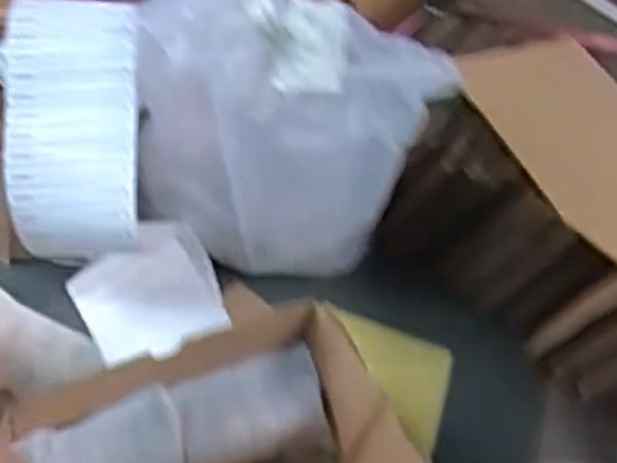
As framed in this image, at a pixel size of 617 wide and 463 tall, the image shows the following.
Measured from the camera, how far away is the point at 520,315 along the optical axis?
24.40 inches

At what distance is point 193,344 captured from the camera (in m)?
0.497

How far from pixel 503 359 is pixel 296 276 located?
0.490 feet

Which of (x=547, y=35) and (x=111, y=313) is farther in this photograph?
(x=547, y=35)

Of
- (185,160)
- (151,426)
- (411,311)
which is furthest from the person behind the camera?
(411,311)

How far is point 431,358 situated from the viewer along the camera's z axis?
618 millimetres

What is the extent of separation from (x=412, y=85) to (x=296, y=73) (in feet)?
0.213

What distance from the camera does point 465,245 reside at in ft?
2.077

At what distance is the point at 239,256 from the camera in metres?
0.593

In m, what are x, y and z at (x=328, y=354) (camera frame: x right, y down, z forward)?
(0.009, 0.072, 0.531)

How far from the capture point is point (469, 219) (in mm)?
621

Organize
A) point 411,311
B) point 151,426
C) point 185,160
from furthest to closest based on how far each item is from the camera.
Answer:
1. point 411,311
2. point 185,160
3. point 151,426

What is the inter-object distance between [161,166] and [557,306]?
0.885ft

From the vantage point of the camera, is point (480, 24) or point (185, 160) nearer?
point (185, 160)

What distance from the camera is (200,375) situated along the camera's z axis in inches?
20.14

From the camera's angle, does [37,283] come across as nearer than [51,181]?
No

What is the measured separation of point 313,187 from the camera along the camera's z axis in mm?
541

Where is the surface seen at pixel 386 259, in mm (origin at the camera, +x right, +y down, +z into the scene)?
(54, 20, 672)

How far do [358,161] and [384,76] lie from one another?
0.052 m

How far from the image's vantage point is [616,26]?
26.72 inches

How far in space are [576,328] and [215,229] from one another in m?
0.235

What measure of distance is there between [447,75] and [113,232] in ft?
0.689

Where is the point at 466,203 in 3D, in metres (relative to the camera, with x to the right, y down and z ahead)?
(0.101, -0.020, 0.612)
